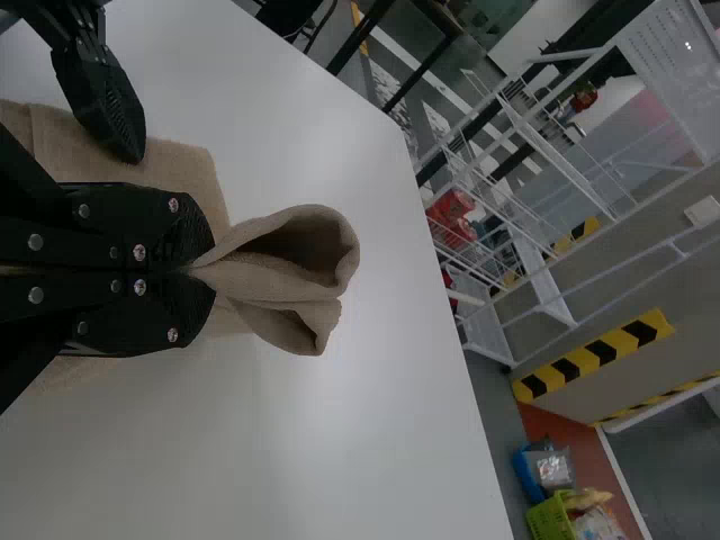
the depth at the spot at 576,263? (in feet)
7.6 ft.
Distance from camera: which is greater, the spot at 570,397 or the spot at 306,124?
The spot at 570,397.
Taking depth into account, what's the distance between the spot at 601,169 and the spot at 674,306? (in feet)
2.3 ft.
